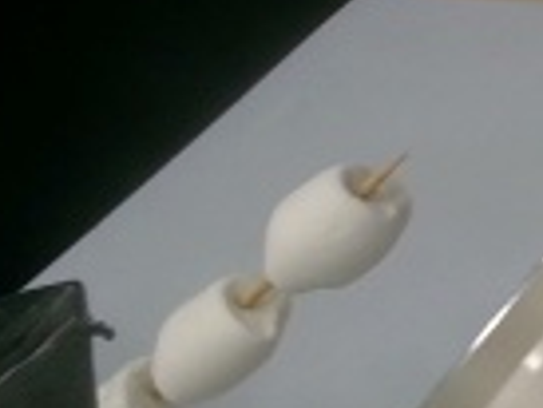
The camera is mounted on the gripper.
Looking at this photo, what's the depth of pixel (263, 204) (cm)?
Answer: 47.3 centimetres
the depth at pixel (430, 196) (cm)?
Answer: 39.7 centimetres
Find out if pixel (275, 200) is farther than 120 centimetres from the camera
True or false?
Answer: False
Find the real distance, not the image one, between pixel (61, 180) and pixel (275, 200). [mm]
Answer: 495 millimetres
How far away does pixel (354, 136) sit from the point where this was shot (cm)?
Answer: 47.5 centimetres
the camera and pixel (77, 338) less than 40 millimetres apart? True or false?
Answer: False
